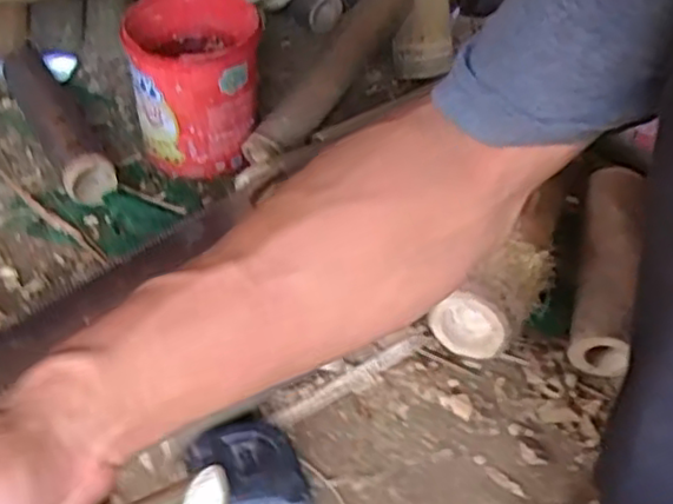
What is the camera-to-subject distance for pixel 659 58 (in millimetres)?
310

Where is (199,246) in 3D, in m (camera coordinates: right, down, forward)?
(-0.129, -0.005, 0.695)

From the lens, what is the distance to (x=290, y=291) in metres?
0.312

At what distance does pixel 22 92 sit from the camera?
0.863m

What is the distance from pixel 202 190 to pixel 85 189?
0.401ft

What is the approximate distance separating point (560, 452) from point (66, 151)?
551mm

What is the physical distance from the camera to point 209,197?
0.792 meters

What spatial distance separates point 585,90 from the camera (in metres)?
0.316

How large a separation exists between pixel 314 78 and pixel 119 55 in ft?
1.100

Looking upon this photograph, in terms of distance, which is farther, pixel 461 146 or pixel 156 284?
pixel 461 146

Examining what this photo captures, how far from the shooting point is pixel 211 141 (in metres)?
0.804

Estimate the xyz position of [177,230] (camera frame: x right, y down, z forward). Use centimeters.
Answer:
(-14.9, -2.0, 68.8)

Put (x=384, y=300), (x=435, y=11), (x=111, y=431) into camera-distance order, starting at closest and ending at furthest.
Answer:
1. (x=111, y=431)
2. (x=384, y=300)
3. (x=435, y=11)

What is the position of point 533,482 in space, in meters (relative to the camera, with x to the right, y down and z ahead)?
(0.148, 0.177, 0.592)

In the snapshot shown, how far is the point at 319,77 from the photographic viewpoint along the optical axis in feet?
2.837

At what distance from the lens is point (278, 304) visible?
0.308m

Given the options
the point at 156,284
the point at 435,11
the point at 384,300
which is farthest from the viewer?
the point at 435,11

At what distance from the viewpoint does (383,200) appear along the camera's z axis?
0.331 metres

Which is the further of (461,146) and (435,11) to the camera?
(435,11)

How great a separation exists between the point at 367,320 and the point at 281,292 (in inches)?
1.73

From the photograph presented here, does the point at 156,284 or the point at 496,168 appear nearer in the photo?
the point at 156,284

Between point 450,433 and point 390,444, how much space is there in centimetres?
5.1

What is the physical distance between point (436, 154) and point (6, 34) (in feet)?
2.610
